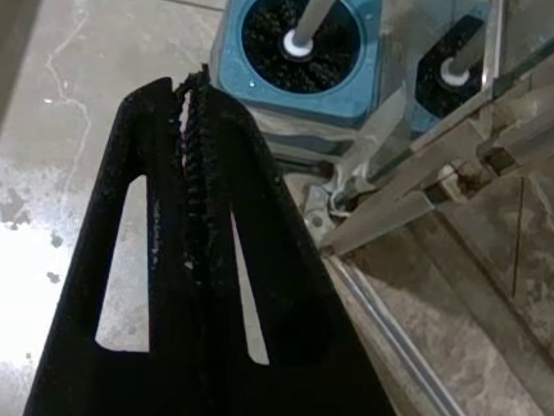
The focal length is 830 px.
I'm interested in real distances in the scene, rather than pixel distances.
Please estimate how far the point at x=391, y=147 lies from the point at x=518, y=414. 241 mm
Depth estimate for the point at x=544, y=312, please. 681 mm
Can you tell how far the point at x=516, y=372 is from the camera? 655 mm
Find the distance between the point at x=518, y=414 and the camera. 636 mm
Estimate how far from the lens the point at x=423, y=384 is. 626 mm
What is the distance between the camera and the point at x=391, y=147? 505 mm
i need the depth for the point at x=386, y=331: 630 mm
